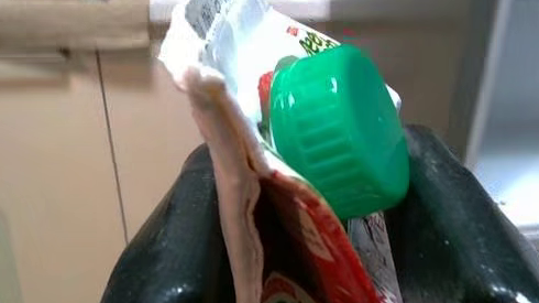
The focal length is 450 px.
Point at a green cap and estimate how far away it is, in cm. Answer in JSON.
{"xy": [337, 132], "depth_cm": 6.5}
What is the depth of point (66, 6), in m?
0.658
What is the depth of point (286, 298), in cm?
7.3
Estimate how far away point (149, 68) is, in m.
0.743
